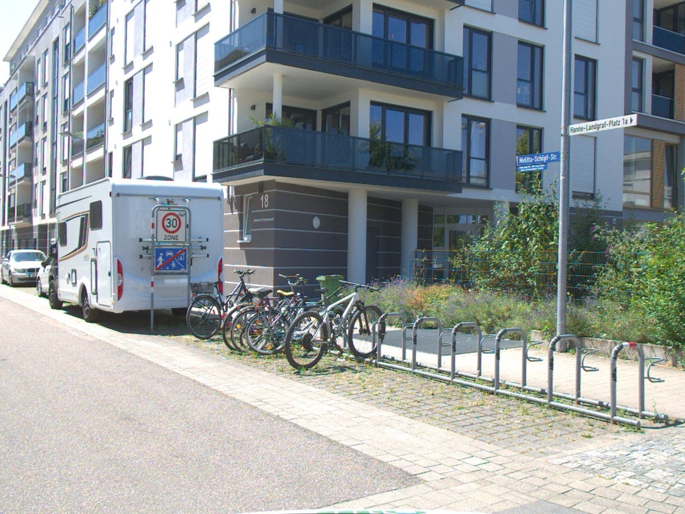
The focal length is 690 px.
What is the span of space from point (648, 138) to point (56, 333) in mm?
28029

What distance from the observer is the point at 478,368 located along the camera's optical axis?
8450 mm

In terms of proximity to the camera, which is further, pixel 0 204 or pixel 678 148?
pixel 0 204

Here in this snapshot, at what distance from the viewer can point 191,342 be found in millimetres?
11006

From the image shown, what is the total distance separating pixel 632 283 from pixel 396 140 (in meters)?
14.1

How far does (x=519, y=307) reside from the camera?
12.6m

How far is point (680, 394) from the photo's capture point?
279 inches

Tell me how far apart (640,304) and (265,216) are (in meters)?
11.2

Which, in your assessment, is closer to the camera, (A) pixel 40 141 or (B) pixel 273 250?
(B) pixel 273 250

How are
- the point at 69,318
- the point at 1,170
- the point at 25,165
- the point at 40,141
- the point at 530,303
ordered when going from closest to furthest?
the point at 530,303 → the point at 69,318 → the point at 40,141 → the point at 25,165 → the point at 1,170

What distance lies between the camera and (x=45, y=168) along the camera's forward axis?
47.4 meters

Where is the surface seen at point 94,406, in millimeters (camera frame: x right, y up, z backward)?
(-2421, -1388, -6737)

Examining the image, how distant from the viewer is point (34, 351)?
10.2m

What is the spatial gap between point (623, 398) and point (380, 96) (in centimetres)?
1575

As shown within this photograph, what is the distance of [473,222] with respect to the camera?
89.0 ft

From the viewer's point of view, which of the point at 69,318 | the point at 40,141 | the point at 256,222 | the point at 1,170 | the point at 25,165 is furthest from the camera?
the point at 1,170

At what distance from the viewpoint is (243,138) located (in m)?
21.0

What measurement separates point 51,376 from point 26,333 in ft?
13.4

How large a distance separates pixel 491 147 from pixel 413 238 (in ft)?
12.8

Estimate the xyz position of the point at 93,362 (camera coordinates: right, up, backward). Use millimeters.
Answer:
(-3329, -1336, -9194)

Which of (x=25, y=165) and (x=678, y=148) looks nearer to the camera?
(x=678, y=148)

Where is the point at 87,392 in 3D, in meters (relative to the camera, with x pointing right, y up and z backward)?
(-2.68, -1.36, -7.23)

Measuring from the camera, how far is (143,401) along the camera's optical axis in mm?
6797
